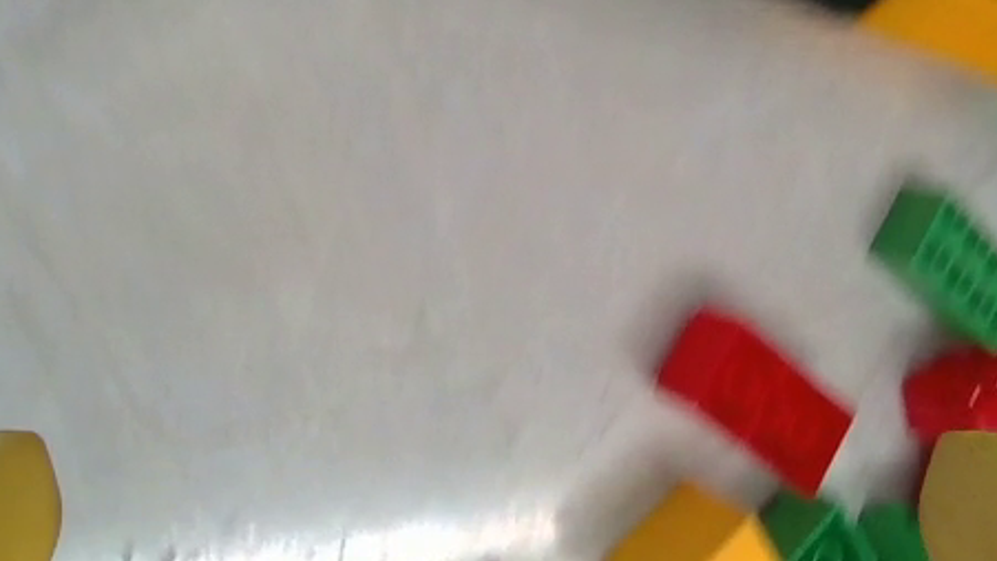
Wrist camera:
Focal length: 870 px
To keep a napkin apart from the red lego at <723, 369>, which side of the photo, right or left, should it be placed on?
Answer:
left
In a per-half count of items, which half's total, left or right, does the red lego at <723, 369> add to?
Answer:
right
